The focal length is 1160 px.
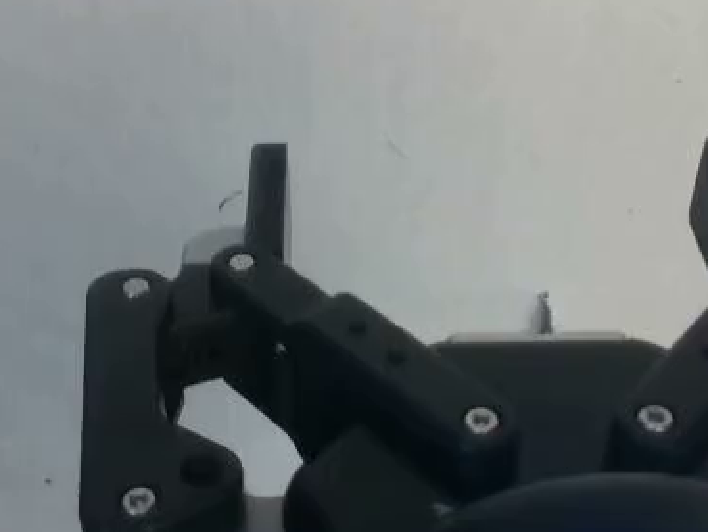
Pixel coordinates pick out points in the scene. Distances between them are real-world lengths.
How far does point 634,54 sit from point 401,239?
0.129m

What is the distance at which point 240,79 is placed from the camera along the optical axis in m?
0.484

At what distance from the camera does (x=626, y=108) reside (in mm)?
497

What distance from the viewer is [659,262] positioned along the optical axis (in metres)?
0.547

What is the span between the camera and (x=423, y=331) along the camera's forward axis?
569mm

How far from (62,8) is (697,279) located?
12.15 inches

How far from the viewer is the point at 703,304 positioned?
0.562 m

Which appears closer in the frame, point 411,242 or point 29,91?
point 29,91

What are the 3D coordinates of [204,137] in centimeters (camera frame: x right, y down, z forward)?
(-6.4, -5.5, 50.1)

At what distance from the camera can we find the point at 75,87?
0.486 m

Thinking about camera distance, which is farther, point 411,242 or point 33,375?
point 33,375

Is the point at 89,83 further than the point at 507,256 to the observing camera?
No

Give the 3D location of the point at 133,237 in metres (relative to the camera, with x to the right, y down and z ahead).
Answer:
(-0.100, -0.013, 0.532)

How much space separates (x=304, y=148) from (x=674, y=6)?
0.526 feet

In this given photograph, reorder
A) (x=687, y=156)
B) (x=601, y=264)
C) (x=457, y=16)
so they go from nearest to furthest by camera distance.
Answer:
(x=457, y=16) → (x=687, y=156) → (x=601, y=264)

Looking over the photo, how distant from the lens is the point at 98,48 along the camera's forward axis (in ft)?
1.560

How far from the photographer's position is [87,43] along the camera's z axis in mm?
474

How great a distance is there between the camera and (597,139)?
506mm

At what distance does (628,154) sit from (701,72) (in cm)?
4.6

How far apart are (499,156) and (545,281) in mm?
75

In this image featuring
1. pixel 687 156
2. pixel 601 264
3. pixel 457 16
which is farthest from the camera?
pixel 601 264

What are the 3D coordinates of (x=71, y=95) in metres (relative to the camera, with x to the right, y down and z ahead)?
(-0.116, -0.070, 0.488)

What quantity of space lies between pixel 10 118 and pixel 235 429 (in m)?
0.203
